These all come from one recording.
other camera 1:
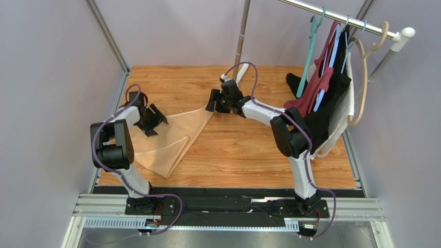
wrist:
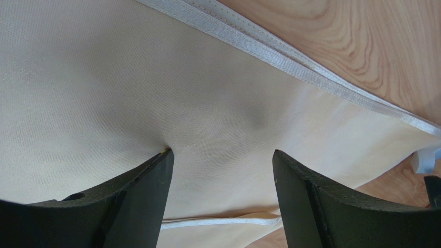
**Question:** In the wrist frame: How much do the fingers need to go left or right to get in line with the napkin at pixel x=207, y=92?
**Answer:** Left by 0.9cm.

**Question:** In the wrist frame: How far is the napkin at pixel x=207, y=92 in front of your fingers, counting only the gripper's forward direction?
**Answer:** 2.1cm.

